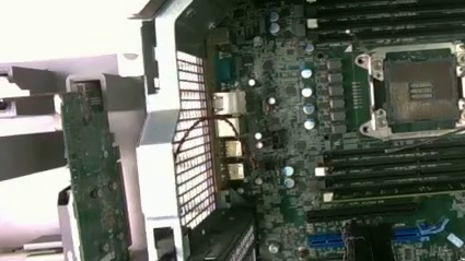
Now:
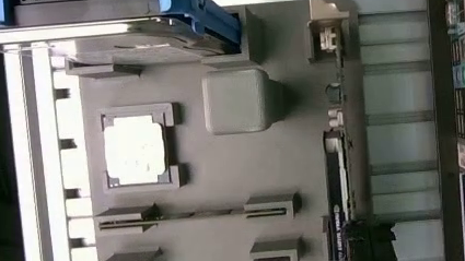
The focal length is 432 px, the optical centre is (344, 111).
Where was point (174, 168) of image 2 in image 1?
out of view
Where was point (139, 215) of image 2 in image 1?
out of view
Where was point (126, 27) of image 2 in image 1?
out of view
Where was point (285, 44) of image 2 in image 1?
hidden
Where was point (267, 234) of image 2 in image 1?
out of view
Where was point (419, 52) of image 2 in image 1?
hidden
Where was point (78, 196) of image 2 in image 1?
out of view
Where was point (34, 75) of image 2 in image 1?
out of view
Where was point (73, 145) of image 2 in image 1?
out of view
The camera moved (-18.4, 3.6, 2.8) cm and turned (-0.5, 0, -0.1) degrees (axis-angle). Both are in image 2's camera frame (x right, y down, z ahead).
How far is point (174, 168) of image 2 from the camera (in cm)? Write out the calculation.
Match in image 1: out of view, so can't triangulate
Depth by eye ≈ 32.3 cm
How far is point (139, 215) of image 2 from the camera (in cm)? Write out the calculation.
Match in image 1: out of view, so can't triangulate
Depth by eye ≈ 31.1 cm
